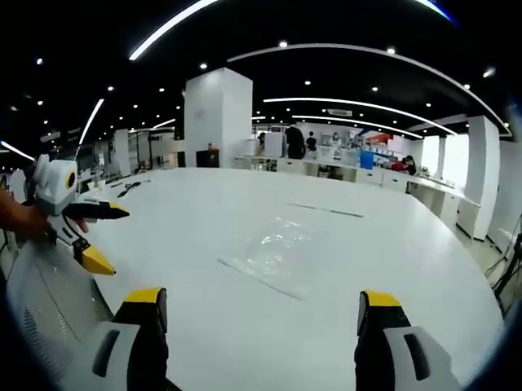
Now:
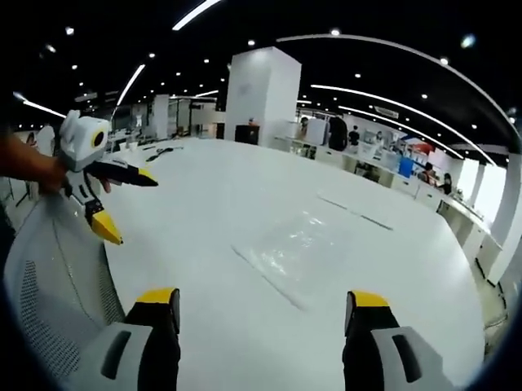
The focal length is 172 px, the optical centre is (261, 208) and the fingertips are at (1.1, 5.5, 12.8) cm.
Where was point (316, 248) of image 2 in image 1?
[297, 247]
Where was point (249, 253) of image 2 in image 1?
[234, 262]
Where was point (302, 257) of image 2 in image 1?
[285, 256]
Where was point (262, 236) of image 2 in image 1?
[243, 245]
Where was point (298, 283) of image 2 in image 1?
[288, 278]
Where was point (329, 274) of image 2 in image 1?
[315, 266]
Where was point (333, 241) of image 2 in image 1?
[311, 238]
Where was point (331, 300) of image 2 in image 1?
[324, 287]
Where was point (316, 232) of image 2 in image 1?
[293, 233]
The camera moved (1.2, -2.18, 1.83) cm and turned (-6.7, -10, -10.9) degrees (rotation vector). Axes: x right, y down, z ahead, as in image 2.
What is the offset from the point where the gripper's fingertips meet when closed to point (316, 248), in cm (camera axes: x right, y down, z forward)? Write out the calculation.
In image 1: (297, 247)
Lens distortion: too large to triangulate
Estimated depth: about 31.9 cm
Right of the camera: about 10.8 cm
Down from the camera: about 7.9 cm
From the fingertips = (right, down, depth) - fingertips = (10.8, 7.9, 31.9) - (1.1, 5.5, 12.8) = (9.7, 2.4, 19.1) cm
Would closing now pinch that exact spot? no
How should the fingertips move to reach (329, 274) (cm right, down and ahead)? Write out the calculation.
In image 1: (315, 266)
Lens distortion: too large to triangulate
Estimated depth: about 25.9 cm
Right of the camera: about 11.4 cm
Down from the camera: about 11.2 cm
From the fingertips = (right, down, depth) - fingertips = (11.4, 11.2, 25.9) - (1.1, 5.5, 12.8) = (10.3, 5.7, 13.1) cm
Would closing now pinch that exact spot? no
